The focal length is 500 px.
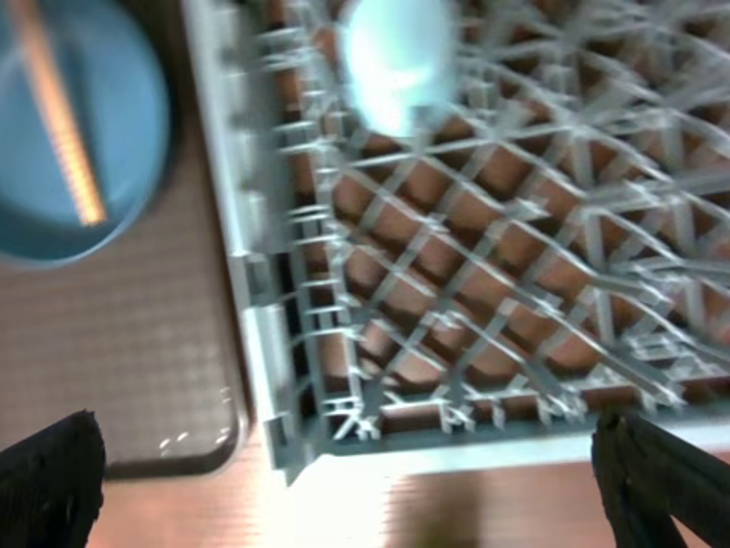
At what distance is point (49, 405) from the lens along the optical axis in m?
0.403

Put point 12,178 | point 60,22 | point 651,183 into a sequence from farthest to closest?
point 12,178 > point 60,22 > point 651,183

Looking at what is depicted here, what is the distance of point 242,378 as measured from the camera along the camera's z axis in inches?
14.89

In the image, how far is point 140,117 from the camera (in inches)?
14.47

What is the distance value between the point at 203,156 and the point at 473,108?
0.202 metres

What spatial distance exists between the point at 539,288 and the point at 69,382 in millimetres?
380

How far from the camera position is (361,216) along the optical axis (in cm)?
36.1

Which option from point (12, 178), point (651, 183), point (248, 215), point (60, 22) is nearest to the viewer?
point (248, 215)

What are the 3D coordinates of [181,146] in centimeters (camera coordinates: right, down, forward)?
(-14.3, -9.9, 37.5)

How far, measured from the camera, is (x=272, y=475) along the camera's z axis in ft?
0.924

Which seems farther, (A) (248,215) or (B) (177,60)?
(B) (177,60)

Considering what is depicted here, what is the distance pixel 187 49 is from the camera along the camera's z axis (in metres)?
0.369

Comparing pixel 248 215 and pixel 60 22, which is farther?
pixel 60 22

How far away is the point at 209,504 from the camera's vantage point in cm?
39.6

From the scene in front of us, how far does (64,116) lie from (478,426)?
0.377 metres

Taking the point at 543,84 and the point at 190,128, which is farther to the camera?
the point at 190,128

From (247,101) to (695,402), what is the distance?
35.2 centimetres

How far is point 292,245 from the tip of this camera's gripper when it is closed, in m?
0.264

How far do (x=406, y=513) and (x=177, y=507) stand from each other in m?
0.189

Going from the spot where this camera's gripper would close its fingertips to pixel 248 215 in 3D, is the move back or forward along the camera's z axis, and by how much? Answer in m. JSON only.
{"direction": "forward", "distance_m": 0.189}

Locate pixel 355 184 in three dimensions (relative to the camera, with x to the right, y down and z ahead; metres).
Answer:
(-0.008, -0.064, 0.358)

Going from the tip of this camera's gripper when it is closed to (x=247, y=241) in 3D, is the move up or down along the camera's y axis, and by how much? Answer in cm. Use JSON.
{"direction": "up", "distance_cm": 5.3}

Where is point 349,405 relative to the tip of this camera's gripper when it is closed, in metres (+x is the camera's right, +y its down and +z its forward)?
(-0.007, 0.062, 0.268)

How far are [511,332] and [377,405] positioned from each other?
10.7 centimetres

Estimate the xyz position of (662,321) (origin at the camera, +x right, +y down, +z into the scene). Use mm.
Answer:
(191, 31, 327)

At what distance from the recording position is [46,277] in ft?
1.297

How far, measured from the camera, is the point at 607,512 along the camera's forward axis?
0.089 metres
